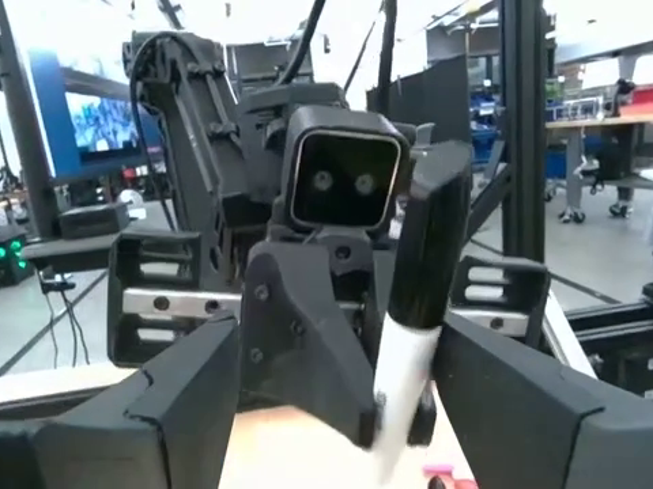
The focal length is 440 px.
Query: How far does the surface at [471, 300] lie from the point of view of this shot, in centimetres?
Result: about 20.8 centimetres
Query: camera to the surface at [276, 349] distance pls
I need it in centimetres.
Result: about 15.5 centimetres
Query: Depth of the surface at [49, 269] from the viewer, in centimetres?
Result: about 85.0 centimetres
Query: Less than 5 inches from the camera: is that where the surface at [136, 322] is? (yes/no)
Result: no
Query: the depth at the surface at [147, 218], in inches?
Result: about 38.0 inches
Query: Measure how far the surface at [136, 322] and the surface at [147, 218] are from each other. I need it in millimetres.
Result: about 860 millimetres
